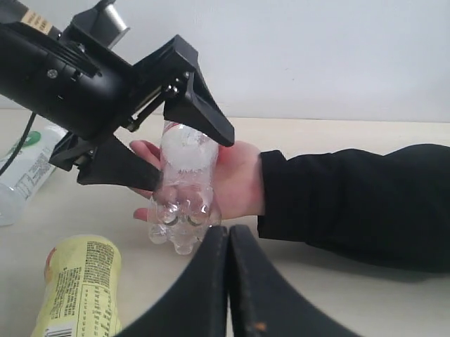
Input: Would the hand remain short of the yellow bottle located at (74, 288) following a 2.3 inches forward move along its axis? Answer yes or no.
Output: yes
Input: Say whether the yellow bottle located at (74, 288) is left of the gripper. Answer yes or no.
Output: yes
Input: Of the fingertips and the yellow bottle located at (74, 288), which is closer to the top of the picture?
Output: the fingertips
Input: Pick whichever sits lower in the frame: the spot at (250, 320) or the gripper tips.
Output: the spot at (250, 320)
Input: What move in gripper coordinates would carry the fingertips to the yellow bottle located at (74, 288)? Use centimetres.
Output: 11.4 centimetres left, 11.4 centimetres down, 11.4 centimetres forward
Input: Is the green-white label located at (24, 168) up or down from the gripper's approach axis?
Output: down
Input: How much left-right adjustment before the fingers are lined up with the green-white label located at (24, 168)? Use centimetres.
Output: 24.1 centimetres left
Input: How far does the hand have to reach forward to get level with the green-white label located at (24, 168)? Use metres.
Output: 0.297 metres
